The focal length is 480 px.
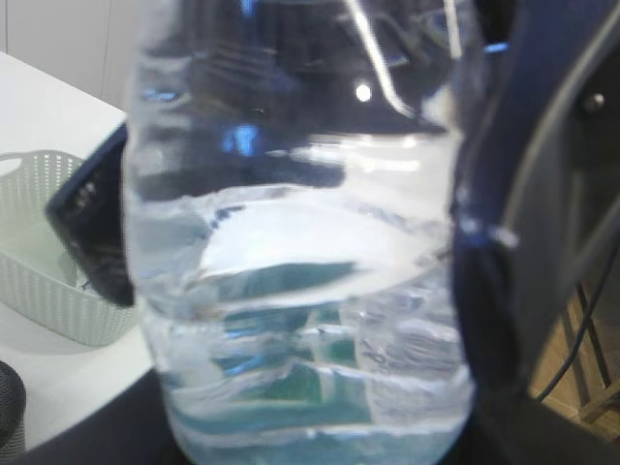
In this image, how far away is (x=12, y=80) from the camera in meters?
0.772

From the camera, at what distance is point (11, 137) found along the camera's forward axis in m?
0.667

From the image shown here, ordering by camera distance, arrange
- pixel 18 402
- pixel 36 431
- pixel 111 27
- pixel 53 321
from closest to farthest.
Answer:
pixel 18 402 → pixel 36 431 → pixel 53 321 → pixel 111 27

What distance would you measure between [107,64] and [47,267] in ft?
4.200

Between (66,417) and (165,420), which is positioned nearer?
(165,420)

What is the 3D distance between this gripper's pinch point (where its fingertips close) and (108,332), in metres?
0.395

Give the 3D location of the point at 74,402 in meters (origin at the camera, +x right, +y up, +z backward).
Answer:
(-0.209, -0.164, -0.425)

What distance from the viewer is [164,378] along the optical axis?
0.275 ft

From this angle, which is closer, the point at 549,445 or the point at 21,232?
the point at 549,445

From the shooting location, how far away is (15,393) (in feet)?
1.066

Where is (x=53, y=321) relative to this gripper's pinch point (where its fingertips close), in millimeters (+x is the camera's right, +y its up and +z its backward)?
(-242, -65, -328)

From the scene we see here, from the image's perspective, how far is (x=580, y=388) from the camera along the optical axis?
1817mm

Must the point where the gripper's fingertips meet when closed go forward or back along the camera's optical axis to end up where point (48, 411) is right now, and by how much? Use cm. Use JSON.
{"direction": "forward", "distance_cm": 29.2}

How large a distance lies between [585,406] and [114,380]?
1.827 m

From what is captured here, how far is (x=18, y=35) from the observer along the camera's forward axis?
121.9 cm

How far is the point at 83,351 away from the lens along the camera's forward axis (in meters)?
0.464

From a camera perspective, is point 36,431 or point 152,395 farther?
point 36,431

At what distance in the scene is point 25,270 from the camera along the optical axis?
0.409m

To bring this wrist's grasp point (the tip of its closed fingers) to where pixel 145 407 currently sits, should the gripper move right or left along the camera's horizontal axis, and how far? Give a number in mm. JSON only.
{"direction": "left", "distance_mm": 28}

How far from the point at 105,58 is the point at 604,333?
2274mm

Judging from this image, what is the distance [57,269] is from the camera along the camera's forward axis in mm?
519

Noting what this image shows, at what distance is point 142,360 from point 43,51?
1182 mm

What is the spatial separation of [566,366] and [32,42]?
1.412 meters

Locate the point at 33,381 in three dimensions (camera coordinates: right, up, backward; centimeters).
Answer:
(-24.6, -14.6, -42.7)

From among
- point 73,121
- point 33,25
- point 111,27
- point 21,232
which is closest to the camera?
point 21,232

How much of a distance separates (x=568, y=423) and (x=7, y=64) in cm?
95.8

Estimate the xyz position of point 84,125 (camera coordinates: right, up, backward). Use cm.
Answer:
(-35.1, 14.3, -74.7)
